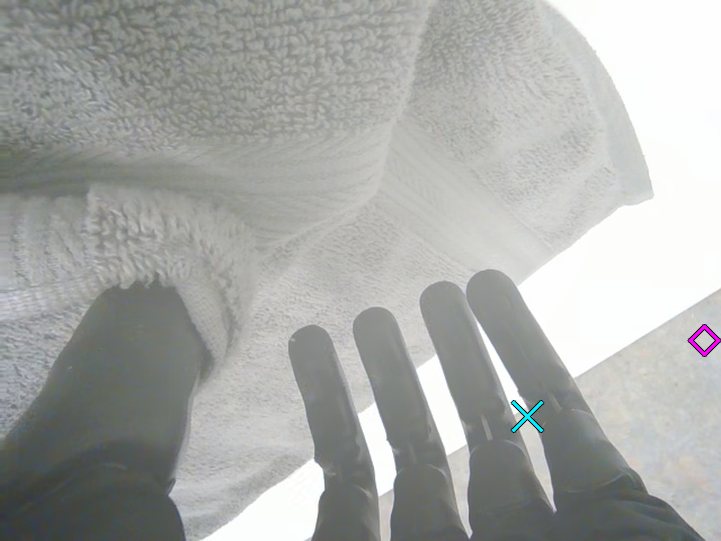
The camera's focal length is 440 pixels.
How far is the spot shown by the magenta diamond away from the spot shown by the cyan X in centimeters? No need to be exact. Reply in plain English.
My estimate is 24 centimeters.
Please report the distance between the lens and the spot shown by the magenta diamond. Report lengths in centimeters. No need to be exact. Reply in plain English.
About 55 centimeters from the camera.
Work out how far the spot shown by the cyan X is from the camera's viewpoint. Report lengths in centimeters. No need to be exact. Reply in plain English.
About 61 centimeters from the camera.
